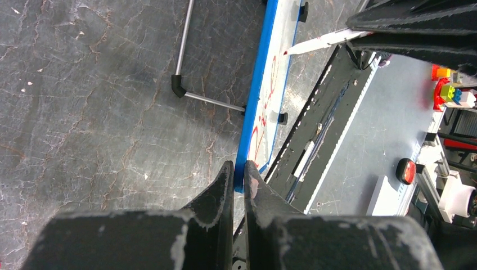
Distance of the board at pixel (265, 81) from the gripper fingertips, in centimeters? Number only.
5.4
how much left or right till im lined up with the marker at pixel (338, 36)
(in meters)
right by 0.076
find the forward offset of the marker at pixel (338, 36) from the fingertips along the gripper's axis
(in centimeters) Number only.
9.5
